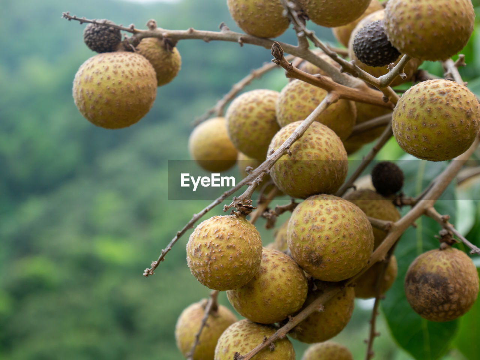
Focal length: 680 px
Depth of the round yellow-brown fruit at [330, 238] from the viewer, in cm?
18.6 centimeters.
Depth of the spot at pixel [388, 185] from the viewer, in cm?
22.6 centimeters.
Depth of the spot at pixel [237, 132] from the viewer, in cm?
22.9 centimeters.
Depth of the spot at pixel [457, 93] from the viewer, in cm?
17.9 centimeters.
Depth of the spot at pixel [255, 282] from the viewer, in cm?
19.2 centimeters.
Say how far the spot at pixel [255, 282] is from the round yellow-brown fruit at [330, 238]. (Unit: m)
0.025 meters.
